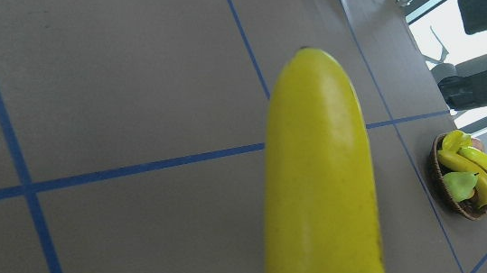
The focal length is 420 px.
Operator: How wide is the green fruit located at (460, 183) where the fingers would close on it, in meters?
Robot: I'd say 0.066 metres.
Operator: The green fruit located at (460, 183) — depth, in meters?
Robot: It's roughly 0.964 metres from the lens.
